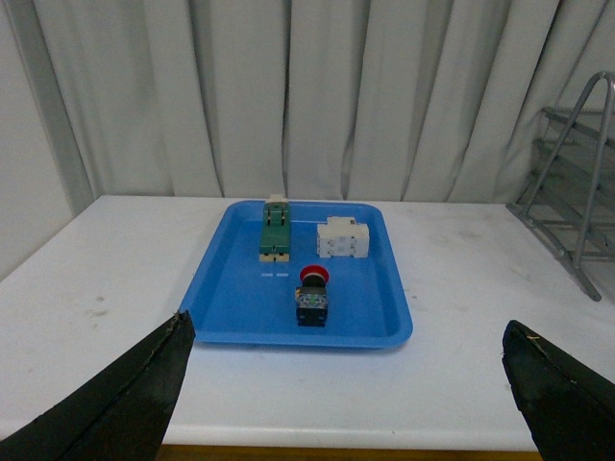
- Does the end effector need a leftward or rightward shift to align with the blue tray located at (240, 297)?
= left
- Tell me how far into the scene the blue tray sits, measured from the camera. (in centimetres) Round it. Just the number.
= 51
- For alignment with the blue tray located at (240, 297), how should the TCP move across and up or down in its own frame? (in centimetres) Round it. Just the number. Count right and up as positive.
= -10, -25
